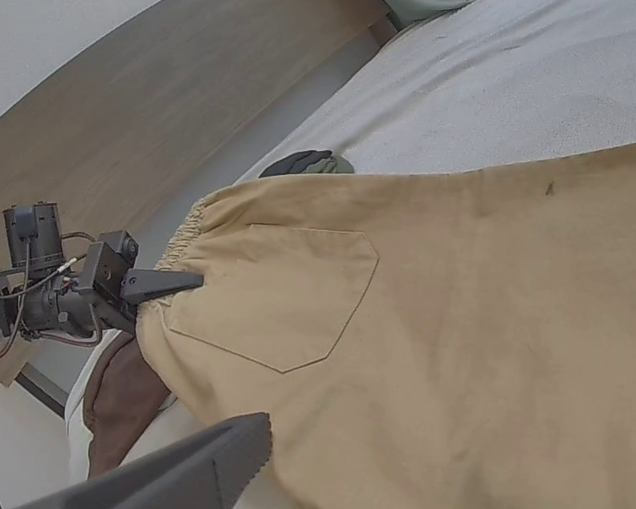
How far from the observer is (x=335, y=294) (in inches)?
11.47

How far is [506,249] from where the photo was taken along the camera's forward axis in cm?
22.8

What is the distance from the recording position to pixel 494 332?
199 millimetres

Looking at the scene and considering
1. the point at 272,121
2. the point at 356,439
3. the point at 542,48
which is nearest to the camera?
the point at 356,439

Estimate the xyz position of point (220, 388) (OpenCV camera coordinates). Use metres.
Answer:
(-0.064, 0.084, 0.269)

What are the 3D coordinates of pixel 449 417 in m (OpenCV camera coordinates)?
(0.058, 0.078, 0.184)

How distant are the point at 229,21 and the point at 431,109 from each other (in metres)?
0.778

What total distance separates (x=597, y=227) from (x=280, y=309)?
21.4 cm

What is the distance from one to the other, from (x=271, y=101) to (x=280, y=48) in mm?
165

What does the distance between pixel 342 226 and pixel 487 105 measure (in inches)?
9.73

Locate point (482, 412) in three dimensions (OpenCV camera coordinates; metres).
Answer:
(0.070, 0.074, 0.173)

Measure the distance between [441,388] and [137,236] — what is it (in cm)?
91.2

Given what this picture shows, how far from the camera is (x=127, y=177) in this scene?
0.946 meters

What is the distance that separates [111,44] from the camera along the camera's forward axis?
3.017ft

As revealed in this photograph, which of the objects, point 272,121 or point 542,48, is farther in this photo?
point 272,121

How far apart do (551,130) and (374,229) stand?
17.4cm

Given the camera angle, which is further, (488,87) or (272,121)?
(272,121)

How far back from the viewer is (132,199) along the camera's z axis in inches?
37.43

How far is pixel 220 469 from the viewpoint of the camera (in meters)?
0.084

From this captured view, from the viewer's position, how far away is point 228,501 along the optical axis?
87 mm

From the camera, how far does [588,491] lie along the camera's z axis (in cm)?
11.7

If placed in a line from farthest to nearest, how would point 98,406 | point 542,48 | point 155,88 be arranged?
1. point 155,88
2. point 98,406
3. point 542,48

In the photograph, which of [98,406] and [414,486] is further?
[98,406]
